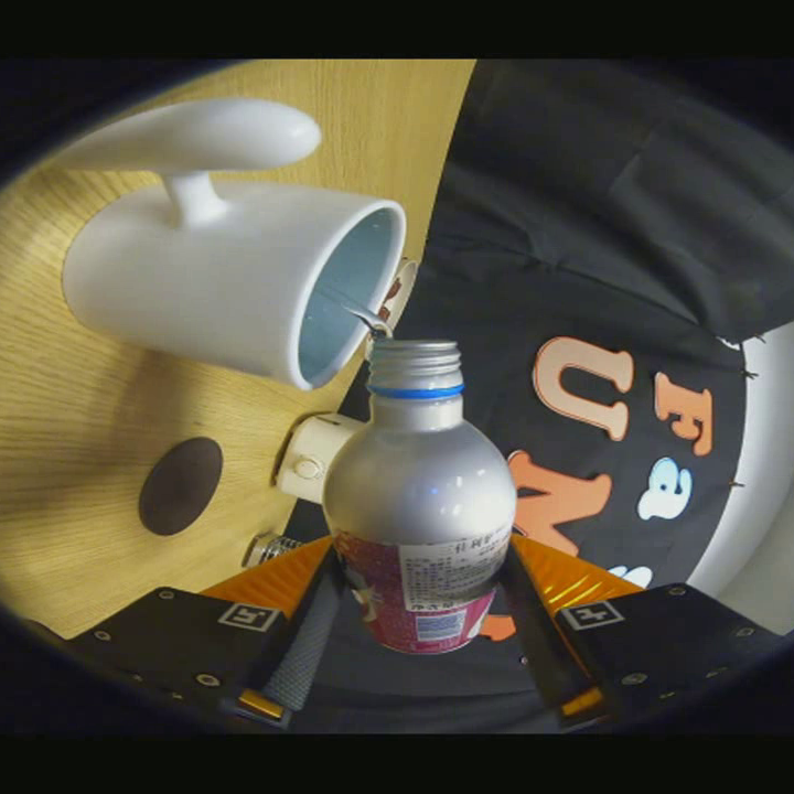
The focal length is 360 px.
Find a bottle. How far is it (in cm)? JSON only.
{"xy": [419, 486], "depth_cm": 9.7}
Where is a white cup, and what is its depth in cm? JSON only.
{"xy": [208, 274], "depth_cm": 5.7}
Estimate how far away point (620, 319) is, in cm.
74.1
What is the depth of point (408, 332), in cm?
73.4
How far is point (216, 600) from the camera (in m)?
0.074
